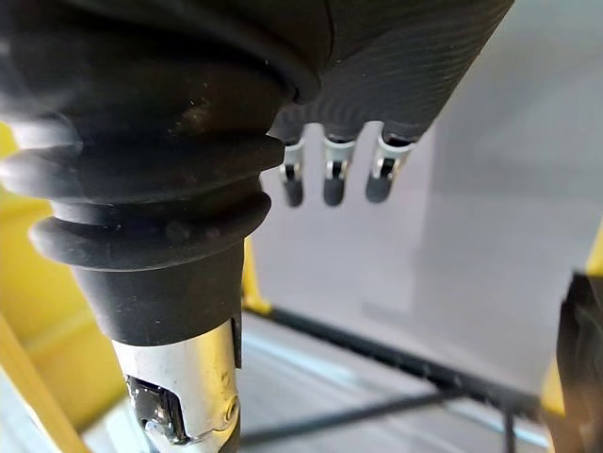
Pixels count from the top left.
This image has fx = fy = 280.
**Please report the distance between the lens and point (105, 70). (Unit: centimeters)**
4.6 cm

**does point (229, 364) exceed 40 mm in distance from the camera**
yes

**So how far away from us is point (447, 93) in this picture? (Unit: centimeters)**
9.8 cm

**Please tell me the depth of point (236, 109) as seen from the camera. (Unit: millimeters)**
61 mm

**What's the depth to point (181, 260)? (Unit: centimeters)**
6.6 cm

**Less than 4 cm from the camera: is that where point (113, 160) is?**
no

